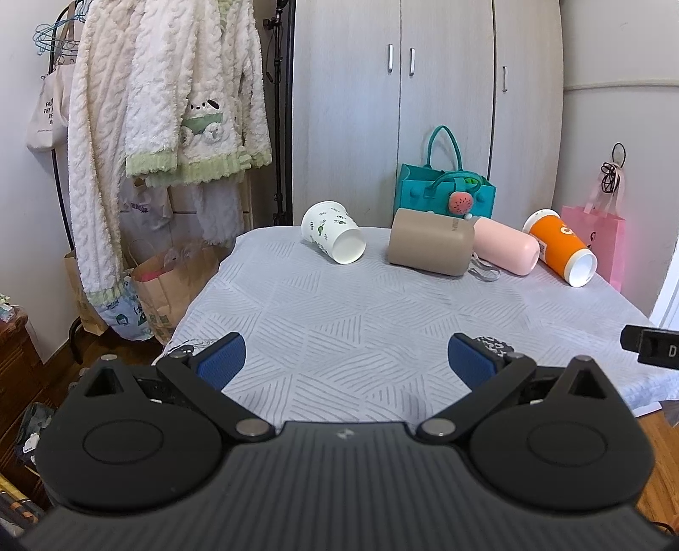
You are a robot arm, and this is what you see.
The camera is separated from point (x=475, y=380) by 0.111 metres.
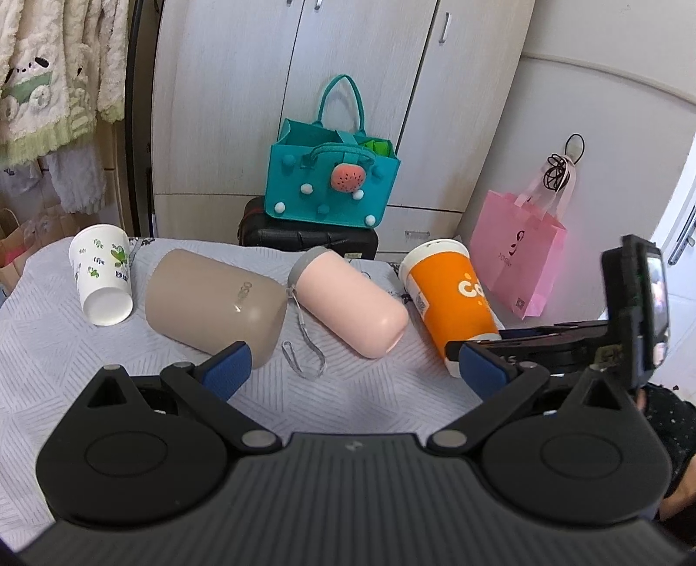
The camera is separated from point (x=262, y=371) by 0.259 metres.
